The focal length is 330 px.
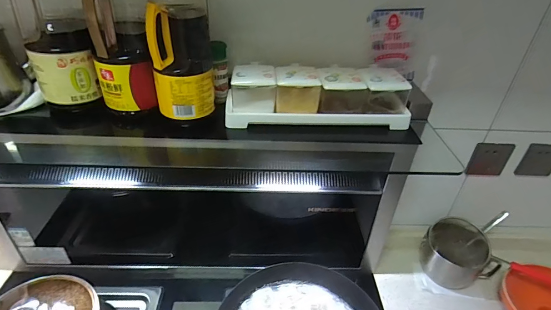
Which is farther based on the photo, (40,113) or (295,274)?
(295,274)

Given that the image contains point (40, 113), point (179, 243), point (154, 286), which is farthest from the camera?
point (179, 243)

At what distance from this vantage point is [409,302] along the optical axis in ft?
2.584

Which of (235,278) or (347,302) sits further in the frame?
(235,278)

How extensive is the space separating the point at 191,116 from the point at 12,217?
78.6cm

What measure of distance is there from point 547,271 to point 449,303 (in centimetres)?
23.5

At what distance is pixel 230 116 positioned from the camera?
0.539 meters

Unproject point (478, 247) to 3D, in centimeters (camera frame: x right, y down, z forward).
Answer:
(49.2, 22.4, 80.1)

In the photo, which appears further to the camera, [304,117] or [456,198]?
[456,198]

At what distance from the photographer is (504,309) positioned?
76.0 cm

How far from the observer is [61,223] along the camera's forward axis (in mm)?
895

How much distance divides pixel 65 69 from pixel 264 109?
0.310 m

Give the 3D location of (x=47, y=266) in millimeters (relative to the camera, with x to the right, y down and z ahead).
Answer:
(-562, 274, 813)

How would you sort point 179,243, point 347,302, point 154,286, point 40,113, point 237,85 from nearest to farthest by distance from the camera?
point 237,85
point 40,113
point 347,302
point 154,286
point 179,243

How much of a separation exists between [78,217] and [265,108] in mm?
684

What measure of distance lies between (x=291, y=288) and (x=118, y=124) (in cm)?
47.9

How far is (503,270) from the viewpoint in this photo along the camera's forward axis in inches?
31.12

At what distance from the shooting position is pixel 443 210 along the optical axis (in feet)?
2.854

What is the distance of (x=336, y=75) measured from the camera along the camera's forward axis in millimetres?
538

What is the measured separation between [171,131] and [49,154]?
246mm

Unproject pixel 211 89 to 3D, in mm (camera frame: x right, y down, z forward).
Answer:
(-101, -104, 521)

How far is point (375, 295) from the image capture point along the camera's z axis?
0.808 meters

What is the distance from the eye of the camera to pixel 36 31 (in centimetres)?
49.5
